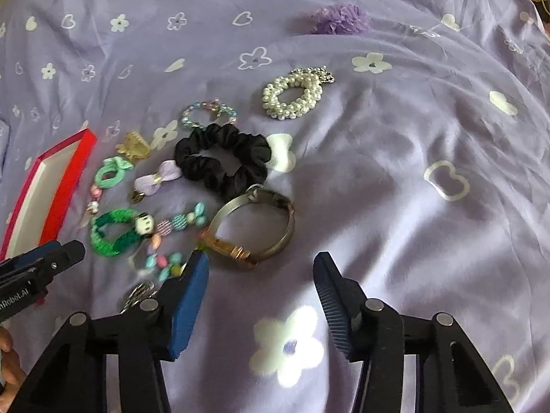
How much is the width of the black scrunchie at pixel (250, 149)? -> roughly 55 mm
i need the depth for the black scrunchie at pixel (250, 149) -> roughly 193 mm
